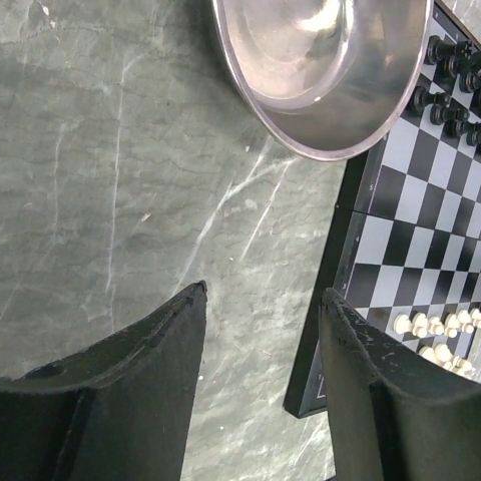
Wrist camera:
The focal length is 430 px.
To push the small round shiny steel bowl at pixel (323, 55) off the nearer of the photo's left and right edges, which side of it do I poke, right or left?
left

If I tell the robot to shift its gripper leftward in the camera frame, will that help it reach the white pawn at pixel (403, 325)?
no

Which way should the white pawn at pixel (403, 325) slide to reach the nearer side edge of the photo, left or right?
right

